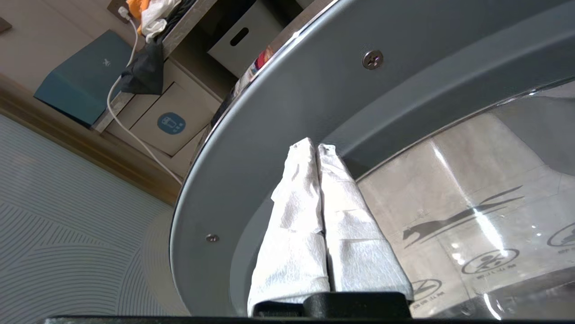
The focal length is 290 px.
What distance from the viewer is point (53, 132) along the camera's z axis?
102.0cm

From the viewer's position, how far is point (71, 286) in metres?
0.812

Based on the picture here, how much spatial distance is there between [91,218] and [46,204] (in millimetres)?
128

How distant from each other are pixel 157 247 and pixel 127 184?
269mm

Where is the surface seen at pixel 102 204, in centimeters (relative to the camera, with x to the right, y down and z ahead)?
(-63.7, 13.3, 100.6)

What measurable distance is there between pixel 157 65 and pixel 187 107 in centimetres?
17.6

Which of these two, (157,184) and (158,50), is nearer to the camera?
(158,50)

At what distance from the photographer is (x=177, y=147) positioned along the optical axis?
45.13 inches

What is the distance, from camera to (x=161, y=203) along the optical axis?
117.9 centimetres

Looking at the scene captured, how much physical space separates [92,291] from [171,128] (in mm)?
571

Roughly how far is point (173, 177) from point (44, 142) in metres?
0.441

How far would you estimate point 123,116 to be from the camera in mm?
1036

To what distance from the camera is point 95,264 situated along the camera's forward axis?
0.887 meters

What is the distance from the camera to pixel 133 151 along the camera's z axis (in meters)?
1.149

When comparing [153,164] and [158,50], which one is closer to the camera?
[158,50]

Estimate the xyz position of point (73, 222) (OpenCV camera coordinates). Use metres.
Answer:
(-0.666, 0.175, 0.909)

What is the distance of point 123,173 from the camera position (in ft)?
3.689

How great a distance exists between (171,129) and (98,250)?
0.466m

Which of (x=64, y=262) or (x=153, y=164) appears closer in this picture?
(x=64, y=262)

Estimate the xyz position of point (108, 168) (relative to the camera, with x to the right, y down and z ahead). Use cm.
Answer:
(-66.8, 0.9, 109.3)

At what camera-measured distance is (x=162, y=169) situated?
120.4 cm
